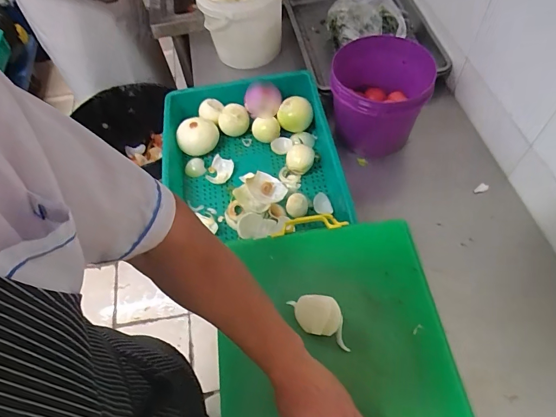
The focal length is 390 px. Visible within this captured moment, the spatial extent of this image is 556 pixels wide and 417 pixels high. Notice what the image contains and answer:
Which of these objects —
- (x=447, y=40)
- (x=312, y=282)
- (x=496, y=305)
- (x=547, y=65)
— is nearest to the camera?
(x=312, y=282)

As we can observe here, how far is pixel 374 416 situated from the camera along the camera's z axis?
561 millimetres

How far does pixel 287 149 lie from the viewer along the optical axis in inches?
36.18

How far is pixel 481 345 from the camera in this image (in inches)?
27.41

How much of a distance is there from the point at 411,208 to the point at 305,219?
0.273 metres

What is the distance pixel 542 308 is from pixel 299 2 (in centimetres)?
94.8

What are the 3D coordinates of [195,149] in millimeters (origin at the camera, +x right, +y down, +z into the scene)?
(-197, -141, 930)

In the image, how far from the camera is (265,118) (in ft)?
3.071

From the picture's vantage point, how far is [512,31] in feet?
4.059

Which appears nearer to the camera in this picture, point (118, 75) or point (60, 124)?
point (60, 124)

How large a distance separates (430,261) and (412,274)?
0.502 feet

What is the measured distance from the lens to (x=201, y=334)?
1544mm

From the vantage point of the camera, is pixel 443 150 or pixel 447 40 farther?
pixel 447 40

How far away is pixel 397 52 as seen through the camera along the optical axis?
848 millimetres

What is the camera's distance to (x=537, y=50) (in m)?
1.262

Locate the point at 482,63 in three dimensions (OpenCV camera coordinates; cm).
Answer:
(75.0, -53.3, 142.7)

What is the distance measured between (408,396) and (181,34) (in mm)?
1114

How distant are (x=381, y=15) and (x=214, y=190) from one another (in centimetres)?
60.1

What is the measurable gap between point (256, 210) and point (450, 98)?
21.53 inches

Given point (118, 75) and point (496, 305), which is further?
point (118, 75)

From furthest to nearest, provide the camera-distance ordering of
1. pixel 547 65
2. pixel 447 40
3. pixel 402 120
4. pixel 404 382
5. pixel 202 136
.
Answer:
1. pixel 547 65
2. pixel 447 40
3. pixel 202 136
4. pixel 402 120
5. pixel 404 382

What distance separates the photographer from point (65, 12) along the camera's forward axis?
1259mm

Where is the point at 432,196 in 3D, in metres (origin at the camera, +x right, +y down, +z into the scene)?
(0.344, -0.026, 0.866)
